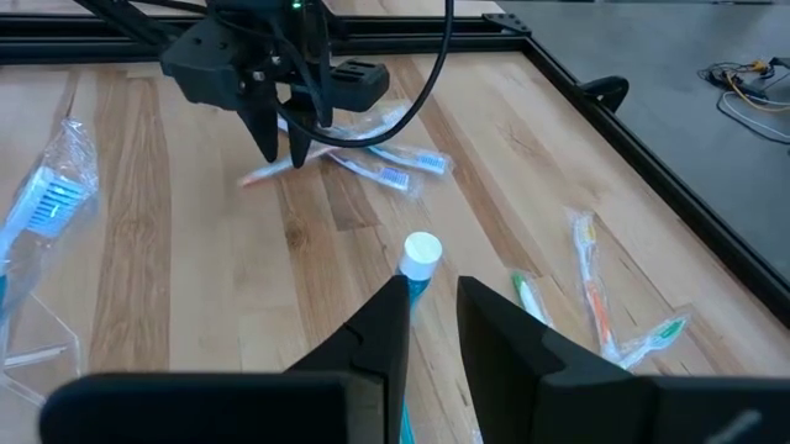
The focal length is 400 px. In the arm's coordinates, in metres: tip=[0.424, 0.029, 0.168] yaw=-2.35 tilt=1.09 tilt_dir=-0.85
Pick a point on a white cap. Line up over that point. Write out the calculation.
White cap: pixel (421, 258)
Going straight down, the gripper lands: below the picture
Offset right in the picture: about 0.017 m
Offset up in the picture: about 0.080 m
Picture right, in the arm's axes = (cos(yaw), sin(yaw)) = (cos(-2.35), sin(-2.35)) = (-0.703, -0.711)
Picture up, in the arm's axes = (-sin(yaw), cos(yaw)) = (0.711, -0.703)
Move = offset right * picture right + offset up * picture up = 0.017 * (-0.703, -0.711) + 0.080 * (0.711, -0.703) = (0.045, -0.068) m
Target = tip + move = (0.424, 0.029) + (0.045, -0.068) = (0.469, -0.039) m
Length of the move = sqrt(0.045^2 + (-0.068)^2) = 0.082 m
Lined up to begin with (within 0.02 m)? 0.082 >= 0.02, so no
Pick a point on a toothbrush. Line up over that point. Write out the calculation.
Toothbrush: pixel (583, 226)
Going straight down, the gripper lands: below the picture
Offset right in the picture: about 0.193 m
Offset up in the picture: about 0.193 m
Picture right, in the arm's axes = (cos(yaw), sin(yaw)) = (cos(-2.35), sin(-2.35)) = (-0.703, -0.711)
Picture up, in the arm's axes = (-sin(yaw), cos(yaw)) = (0.711, -0.703)
Move = offset right * picture right + offset up * picture up = 0.193 * (-0.703, -0.711) + 0.193 * (0.711, -0.703) = (0.002, -0.273) m
Target = tip + move = (0.424, 0.029) + (0.002, -0.273) = (0.426, -0.244) m
Length of the move = sqrt(0.002^2 + (-0.273)^2) = 0.273 m
Lined up to begin with (within 0.02 m)? 0.273 >= 0.02, so no
